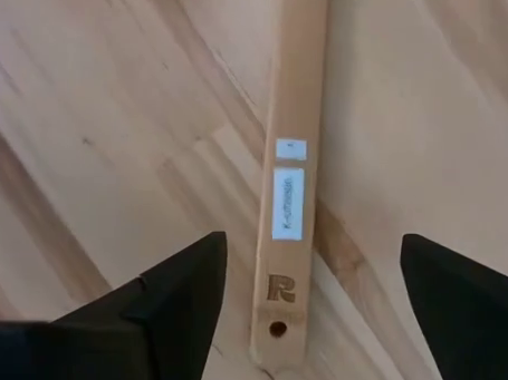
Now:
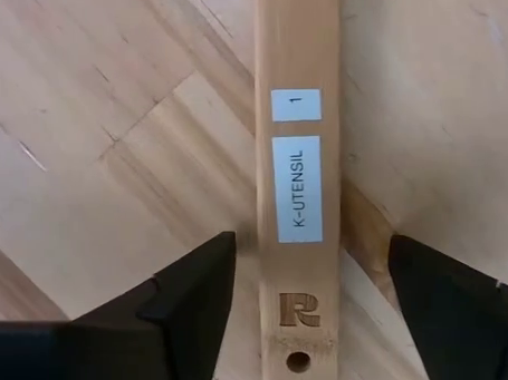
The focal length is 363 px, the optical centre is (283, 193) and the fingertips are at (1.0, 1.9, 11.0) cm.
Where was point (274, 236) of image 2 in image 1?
[269, 233]
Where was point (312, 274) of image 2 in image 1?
[292, 263]
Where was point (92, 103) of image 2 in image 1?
[157, 136]
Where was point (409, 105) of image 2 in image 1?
[359, 157]
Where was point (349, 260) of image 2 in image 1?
[318, 258]
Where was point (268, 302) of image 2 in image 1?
[260, 280]
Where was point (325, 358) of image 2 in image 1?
[297, 327]
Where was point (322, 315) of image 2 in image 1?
[296, 294]
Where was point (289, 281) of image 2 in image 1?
[276, 266]
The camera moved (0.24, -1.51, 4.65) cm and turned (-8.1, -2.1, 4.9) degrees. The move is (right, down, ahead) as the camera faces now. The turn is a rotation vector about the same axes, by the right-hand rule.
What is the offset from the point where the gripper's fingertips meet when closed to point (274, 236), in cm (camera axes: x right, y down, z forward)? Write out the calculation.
In image 1: (269, 233)
Lens distortion: small
Corrected for the turn = (269, 233) rotated by (8.1, 2.1, -4.9) degrees = (284, 182)
Disparity in y = 182 − 236 = -54 px
Pixels from centre = 182 − 193 = -11 px
Depth = (focal length × move down − pixels from centre × move ahead) ÷ disparity = (363 × (-1.51) − (-11) × 4.65) ÷ (-54) = (-548.13 − (-51.15)) ÷ (-54) = -496.98 ÷ (-54) = 9.2 cm
Right of the camera = (x − centre x) × depth ÷ focal length = (274 − 283) × 9.2 ÷ 363 = -0.2 cm
Down from the camera = (y − centre y) × depth ÷ focal length = (236 − 193) × 9.2 ÷ 363 = 1.1 cm
From the fingertips = (right, down, depth) − fingertips = (-0.2, 1.1, 9.2) − (1.0, 1.9, 11.0) = (-1.2, -0.8, -1.8) cm
If I closed now, would that point be between the fingertips? maybe
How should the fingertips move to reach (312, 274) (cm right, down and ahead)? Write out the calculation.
In image 1: (292, 263)
Lens distortion: small
Corrected for the turn = (292, 263) rotated by (8.1, 2.1, -4.9) degrees = (309, 209)
Disparity in y = 209 − 274 = -65 px
Pixels from centre = 209 − 193 = 16 px
Depth = (focal length × move down − pixels from centre × move ahead) ÷ disparity = (363 × (-1.51) − 16 × 4.65) ÷ (-65) = (-548.13 − 74.4) ÷ (-65) = -622.53 ÷ (-65) = 9.6 cm
Right of the camera = (x − centre x) × depth ÷ focal length = (312 − 283) × 9.6 ÷ 363 = 0.8 cm
Down from the camera = (y − centre y) × depth ÷ focal length = (274 − 193) × 9.6 ÷ 363 = 2.1 cm
From the fingertips = (right, down, depth) − fingertips = (0.8, 2.1, 9.6) − (1.0, 1.9, 11.0) = (-0.2, 0.2, -1.4) cm
If I closed now, would that point be between the fingertips? yes
